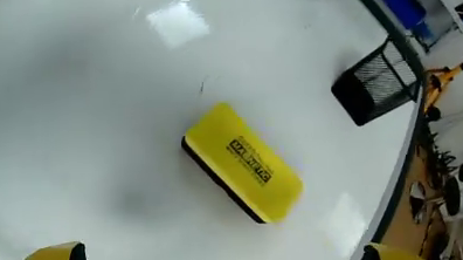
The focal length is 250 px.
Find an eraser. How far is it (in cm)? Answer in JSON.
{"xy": [242, 162], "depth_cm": 20.2}
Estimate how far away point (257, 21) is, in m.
0.305
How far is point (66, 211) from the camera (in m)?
0.163
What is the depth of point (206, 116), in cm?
20.4
